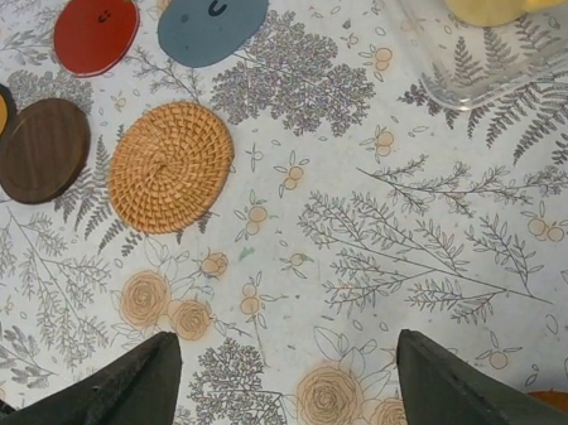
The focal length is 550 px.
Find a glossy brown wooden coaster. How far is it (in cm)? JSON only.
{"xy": [42, 157], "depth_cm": 43.0}
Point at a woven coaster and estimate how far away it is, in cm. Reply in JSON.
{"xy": [172, 158], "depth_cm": 38.7}
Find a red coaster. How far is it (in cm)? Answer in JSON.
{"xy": [97, 24], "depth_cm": 44.6}
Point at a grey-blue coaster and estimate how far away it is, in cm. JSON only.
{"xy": [212, 18], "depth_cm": 40.9}
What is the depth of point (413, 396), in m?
0.129
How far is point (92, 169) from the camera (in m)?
0.417
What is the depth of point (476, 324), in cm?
30.2
